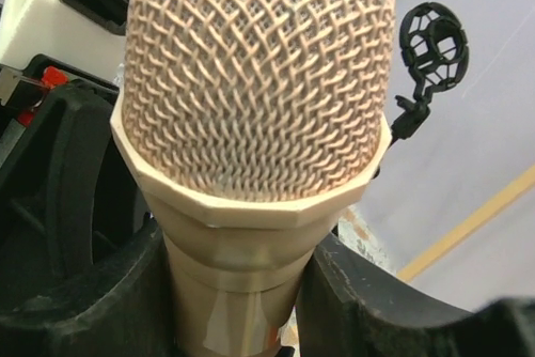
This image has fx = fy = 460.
Distance from the claw tips to the pale yellow microphone at column 251, row 125 is estimated at 85 mm.
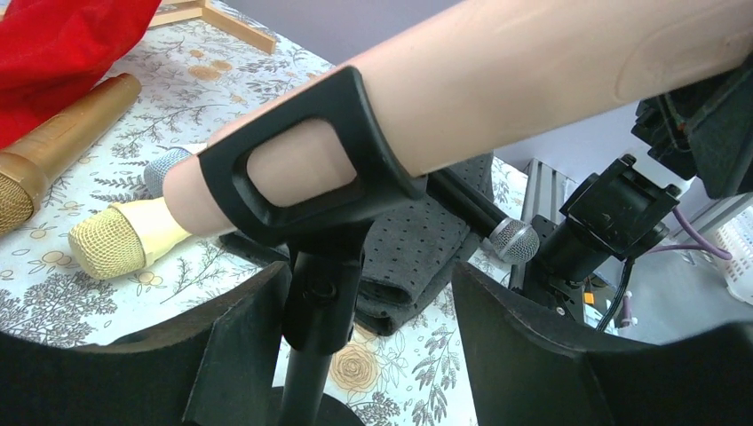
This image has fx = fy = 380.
Distance from the claw tips to the gold microphone at column 35, row 160 is estimated at 275 mm.
